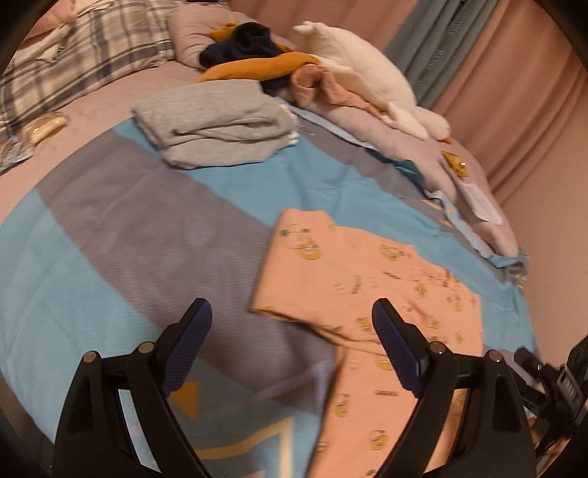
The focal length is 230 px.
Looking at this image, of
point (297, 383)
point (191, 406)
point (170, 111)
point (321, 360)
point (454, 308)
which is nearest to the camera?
point (191, 406)

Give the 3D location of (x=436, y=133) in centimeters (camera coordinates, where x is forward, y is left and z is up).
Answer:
(80.1, -65.1, 49.3)

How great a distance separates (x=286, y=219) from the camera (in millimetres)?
268

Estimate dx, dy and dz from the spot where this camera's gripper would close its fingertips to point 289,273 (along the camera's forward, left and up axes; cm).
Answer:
(8.6, 0.5, 0.3)

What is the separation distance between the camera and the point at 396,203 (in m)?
0.402

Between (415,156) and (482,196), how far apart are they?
42.5 cm

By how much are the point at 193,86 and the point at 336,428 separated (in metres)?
0.481

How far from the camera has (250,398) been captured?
14.8cm

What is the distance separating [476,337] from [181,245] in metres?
0.490

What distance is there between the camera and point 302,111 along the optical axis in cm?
51.7

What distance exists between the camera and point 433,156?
577 mm

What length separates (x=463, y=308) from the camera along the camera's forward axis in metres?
0.314

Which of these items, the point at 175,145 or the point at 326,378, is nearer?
the point at 326,378

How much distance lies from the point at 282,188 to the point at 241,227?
0.322 ft

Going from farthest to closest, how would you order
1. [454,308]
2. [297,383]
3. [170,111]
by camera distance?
[454,308]
[170,111]
[297,383]

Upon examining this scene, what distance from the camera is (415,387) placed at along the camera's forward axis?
0.060 m

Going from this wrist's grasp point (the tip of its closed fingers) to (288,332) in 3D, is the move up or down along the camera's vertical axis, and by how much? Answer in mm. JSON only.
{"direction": "down", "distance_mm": 50}

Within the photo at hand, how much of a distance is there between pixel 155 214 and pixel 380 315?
233 mm

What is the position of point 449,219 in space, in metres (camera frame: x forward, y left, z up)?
(0.497, -0.409, 0.057)

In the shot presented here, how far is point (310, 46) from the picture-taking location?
1.639ft

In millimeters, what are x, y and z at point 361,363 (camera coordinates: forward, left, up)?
(196, -66, -123)

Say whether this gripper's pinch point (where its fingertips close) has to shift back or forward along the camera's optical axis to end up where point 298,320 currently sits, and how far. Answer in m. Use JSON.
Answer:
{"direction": "forward", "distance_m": 0.065}

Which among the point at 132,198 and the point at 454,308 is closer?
the point at 132,198

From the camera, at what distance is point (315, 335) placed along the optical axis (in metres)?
0.206

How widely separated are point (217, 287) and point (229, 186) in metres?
0.142

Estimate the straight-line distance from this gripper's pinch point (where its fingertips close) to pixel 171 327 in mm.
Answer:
73

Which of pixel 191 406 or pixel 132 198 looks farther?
pixel 132 198
